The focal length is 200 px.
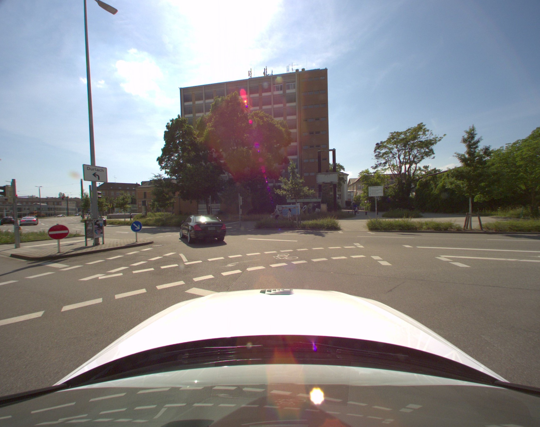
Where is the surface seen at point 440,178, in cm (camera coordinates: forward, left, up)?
(3018, -2495, 491)

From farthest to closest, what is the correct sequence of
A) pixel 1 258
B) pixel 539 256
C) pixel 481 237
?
pixel 481 237
pixel 1 258
pixel 539 256

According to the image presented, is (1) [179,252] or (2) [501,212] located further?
(2) [501,212]

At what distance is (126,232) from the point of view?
18559mm

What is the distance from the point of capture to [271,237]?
1239 cm

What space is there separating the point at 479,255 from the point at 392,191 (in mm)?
42660

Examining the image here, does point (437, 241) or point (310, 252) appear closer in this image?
point (310, 252)

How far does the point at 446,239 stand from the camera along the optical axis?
1038 centimetres

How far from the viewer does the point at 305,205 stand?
2819 cm

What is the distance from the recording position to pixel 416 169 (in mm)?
41394

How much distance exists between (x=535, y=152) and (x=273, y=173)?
29666 millimetres

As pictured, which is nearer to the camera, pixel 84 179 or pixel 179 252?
pixel 179 252

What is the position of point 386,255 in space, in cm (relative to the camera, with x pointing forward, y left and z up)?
(684, -382, -144)

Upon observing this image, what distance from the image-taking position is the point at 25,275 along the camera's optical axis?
5.45 metres

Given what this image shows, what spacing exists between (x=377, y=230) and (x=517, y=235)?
695 cm

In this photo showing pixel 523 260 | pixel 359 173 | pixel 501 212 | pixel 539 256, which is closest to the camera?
pixel 523 260

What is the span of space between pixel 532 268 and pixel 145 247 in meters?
13.3

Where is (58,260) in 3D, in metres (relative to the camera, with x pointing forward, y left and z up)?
(7.72, 8.22, -1.80)

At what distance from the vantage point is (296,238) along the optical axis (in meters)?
11.9

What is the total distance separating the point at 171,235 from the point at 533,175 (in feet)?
94.8

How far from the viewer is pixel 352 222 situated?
20690mm

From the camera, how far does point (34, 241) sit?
1253 cm

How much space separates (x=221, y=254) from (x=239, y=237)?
5166 mm
